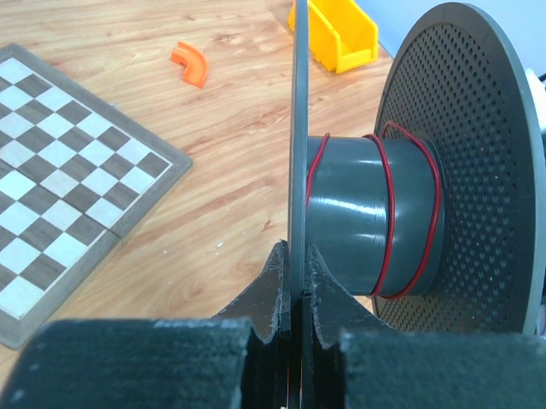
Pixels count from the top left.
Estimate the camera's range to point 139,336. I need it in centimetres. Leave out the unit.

3.5

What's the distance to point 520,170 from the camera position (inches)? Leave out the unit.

3.9

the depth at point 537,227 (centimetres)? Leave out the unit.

9.1

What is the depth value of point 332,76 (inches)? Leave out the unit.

28.9

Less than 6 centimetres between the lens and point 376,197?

no

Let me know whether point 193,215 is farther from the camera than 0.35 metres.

yes

